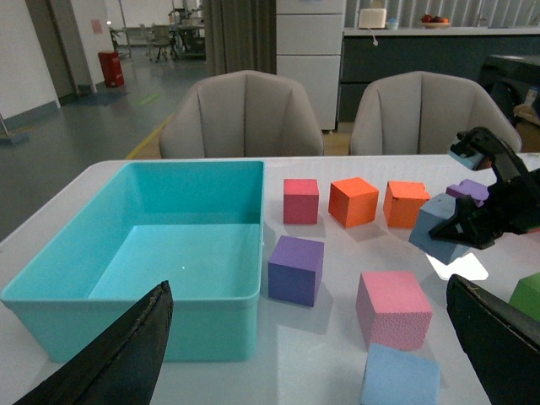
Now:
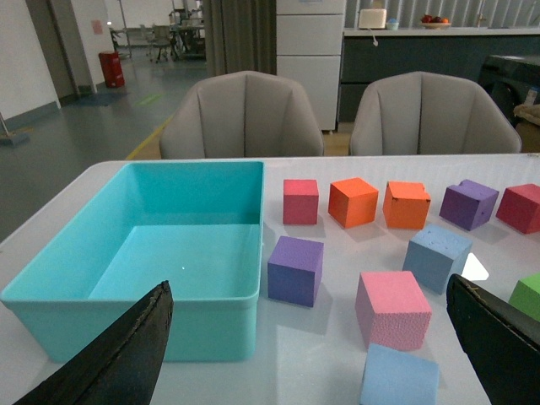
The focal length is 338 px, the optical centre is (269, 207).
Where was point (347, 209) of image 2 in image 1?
[347, 209]
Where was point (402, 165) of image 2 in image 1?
[403, 165]
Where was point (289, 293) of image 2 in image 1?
[290, 292]
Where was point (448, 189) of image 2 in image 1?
[448, 189]
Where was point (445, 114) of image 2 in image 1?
[446, 113]
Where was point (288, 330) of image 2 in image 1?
[288, 330]
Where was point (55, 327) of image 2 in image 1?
[55, 327]
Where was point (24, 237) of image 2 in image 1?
[24, 237]
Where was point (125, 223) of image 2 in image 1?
[125, 222]
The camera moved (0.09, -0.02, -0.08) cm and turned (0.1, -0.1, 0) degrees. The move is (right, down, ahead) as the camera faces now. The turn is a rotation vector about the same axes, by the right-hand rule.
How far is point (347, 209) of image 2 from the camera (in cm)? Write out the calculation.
Same point in image 1: (347, 209)
Lens distortion: small
With the camera's turn undone = (347, 209) rotated by (-0.1, 0.1, 0) degrees = (348, 210)
Disparity in x = 348 - 347 = 1 px, too small to triangulate
Depth by eye ~ 55.0 cm
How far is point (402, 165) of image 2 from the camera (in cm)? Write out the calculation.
Same point in image 1: (403, 165)
Lens distortion: small
With the camera's turn undone = (403, 165) rotated by (-0.1, 0.1, 0) degrees = (404, 166)
Disparity in x = 404 - 402 = 2 px, too small to triangulate
Depth by eye ~ 80.8 cm
